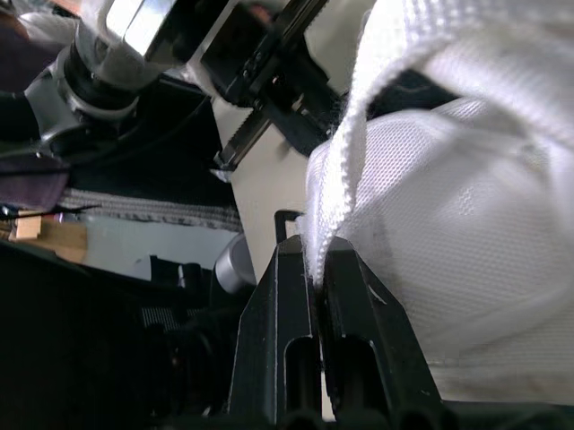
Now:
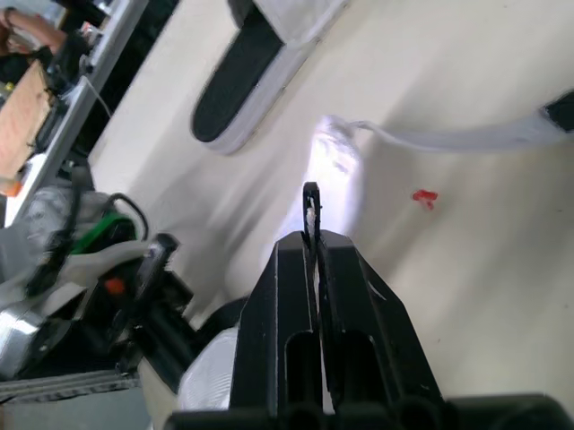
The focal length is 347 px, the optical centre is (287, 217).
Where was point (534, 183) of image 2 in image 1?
out of view
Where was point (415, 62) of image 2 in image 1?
out of view
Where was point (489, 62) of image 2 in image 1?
out of view
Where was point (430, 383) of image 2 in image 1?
on the gripper
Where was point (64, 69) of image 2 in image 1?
out of view
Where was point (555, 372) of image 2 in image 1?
out of view
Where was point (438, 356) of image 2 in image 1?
out of view
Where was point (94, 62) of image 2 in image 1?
out of view
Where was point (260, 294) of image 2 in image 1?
on the gripper
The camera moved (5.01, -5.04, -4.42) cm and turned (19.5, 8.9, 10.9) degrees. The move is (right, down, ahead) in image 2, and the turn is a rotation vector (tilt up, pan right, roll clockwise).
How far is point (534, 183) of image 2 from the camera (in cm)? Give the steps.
Same point in image 1: out of view, so can't triangulate
Depth by eye ≈ 13.1 cm
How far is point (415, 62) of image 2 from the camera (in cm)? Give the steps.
Same point in image 1: out of view, so can't triangulate
Depth by eye ≈ 18.5 cm
